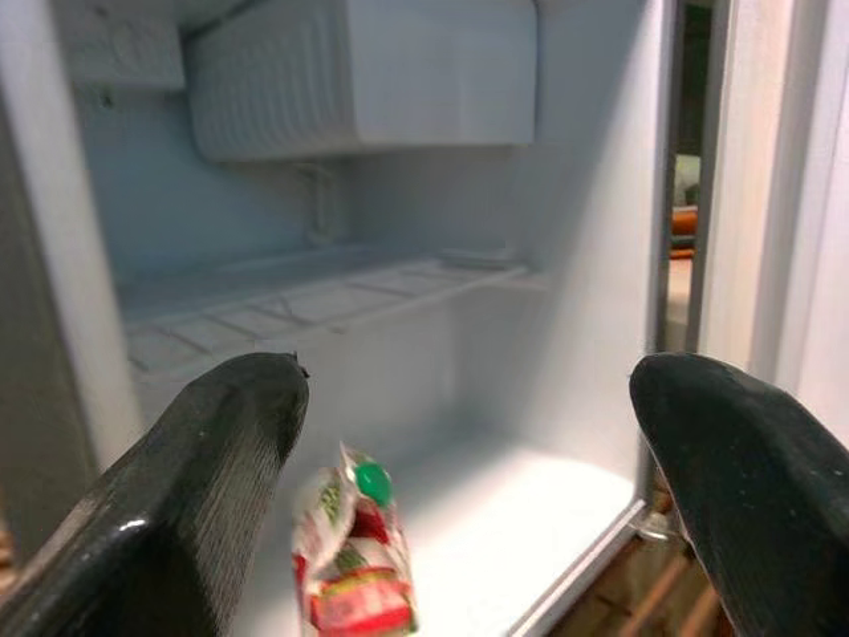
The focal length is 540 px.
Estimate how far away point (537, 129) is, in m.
0.428
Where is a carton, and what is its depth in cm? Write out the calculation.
Pixel: (353, 558)
Opposite edges: (292, 548), (403, 537)
Size in pixels = √((403 − 292)² + (548 − 537)²) = 112 px
Real size ≈ 6.6 cm
Distance = focal length × real size ÷ size in pixels = 540 × 6.6 ÷ 112 = 31.8 cm
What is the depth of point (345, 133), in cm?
32.3
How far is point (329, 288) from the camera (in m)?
0.418
